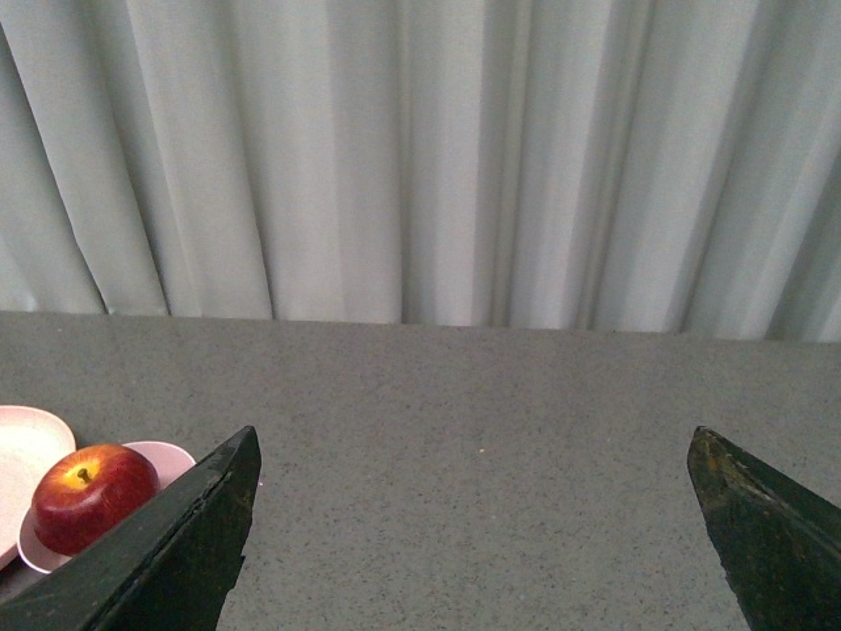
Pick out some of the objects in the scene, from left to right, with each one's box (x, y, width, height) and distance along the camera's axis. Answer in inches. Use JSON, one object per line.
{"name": "white curtain", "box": [0, 0, 841, 340], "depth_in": 23.9}
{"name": "light pink plate", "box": [0, 405, 76, 164], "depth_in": 19.6}
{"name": "light pink plate", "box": [17, 442, 177, 132], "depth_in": 17.2}
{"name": "red apple", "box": [32, 444, 127, 112], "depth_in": 14.0}

